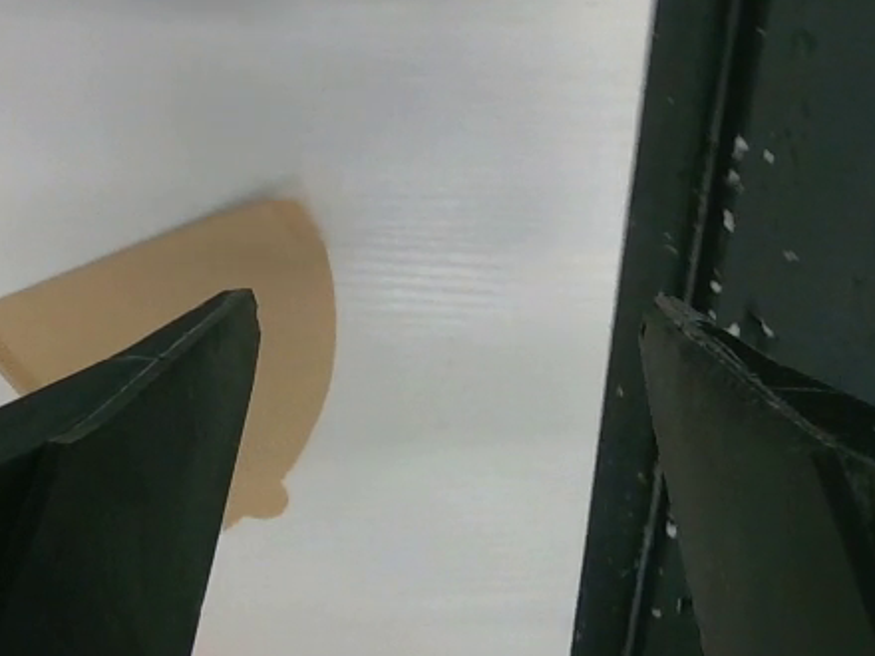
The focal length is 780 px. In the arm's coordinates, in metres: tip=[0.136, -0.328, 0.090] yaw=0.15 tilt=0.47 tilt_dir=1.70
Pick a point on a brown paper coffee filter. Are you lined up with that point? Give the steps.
Brown paper coffee filter: pixel (56, 327)
Spot straight below the gripper: (444, 177)
Gap right in the picture: about -0.119 m
Gap up in the picture: about -0.048 m
Picture right, in the arm's axes = (cos(yaw), sin(yaw)) = (cos(0.15), sin(0.15)) = (0.989, 0.149)
Picture up, in the arm's axes = (-sin(yaw), cos(yaw)) = (-0.149, 0.989)
Move = gap right * picture right + gap up * picture up = -0.119 * (0.989, 0.149) + (-0.048) * (-0.149, 0.989) = (-0.111, -0.065) m
Target = tip + move = (0.136, -0.328) + (-0.111, -0.065) = (0.025, -0.393) m
Distance to move = sqrt((-0.111)^2 + (-0.065)^2) = 0.129 m
Lined up (within 0.02 m)? 0.129 >= 0.02, so no
